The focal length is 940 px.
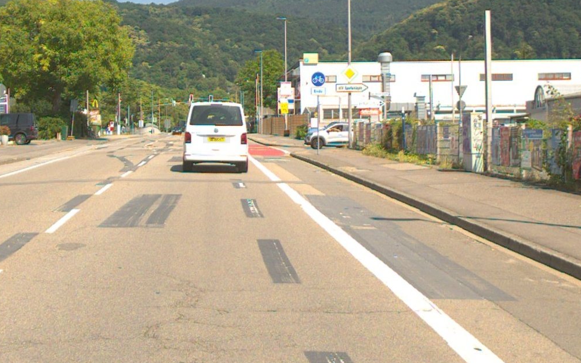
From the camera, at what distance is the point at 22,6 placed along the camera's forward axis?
7357cm

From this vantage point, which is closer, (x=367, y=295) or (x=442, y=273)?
(x=367, y=295)

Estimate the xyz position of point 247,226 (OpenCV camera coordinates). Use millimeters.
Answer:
(-632, 625, 13693)

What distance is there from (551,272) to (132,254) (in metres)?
4.64

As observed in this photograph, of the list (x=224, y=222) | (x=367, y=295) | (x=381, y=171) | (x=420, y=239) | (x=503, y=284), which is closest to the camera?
(x=367, y=295)

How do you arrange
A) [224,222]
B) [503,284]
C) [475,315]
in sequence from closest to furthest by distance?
[475,315]
[503,284]
[224,222]

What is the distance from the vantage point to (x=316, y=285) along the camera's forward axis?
29.7 ft

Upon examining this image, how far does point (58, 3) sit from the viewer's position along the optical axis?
238 feet

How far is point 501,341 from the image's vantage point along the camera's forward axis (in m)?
7.04

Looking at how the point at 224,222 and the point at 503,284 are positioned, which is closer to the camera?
the point at 503,284

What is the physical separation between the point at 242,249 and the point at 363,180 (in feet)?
39.7

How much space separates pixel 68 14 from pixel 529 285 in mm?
67305

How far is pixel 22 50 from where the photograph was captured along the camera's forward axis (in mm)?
71953

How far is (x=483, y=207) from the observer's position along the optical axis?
15454 mm

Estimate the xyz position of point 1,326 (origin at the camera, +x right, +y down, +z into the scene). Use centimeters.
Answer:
(-216, 103, 696)

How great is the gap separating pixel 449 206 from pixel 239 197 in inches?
177

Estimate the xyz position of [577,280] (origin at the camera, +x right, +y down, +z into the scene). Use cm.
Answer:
(291, 94, 982)

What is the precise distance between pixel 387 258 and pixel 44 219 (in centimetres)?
592

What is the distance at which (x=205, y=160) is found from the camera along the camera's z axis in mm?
25979

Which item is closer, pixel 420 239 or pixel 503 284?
pixel 503 284

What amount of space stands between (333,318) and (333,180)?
17.2 meters

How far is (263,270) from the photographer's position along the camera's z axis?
9.86 meters

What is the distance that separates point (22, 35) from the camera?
7277 centimetres
